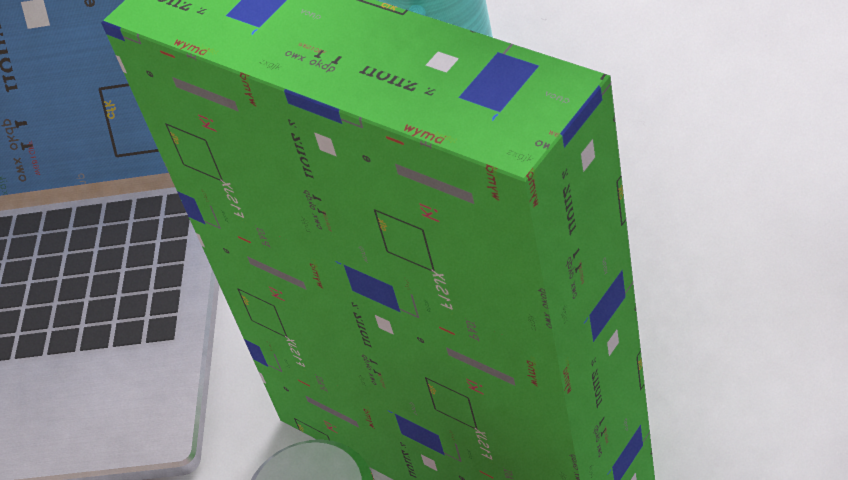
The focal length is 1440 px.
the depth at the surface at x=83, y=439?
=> I'd say 756mm.
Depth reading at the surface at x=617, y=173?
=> 516mm from the camera.
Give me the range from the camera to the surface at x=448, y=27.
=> I'd say 513mm.
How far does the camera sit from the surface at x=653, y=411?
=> Roughly 719mm from the viewpoint.
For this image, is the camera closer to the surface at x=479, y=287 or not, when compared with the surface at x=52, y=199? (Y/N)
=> Y.
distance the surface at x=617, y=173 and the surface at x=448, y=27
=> 80mm
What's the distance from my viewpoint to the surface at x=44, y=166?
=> 870mm.
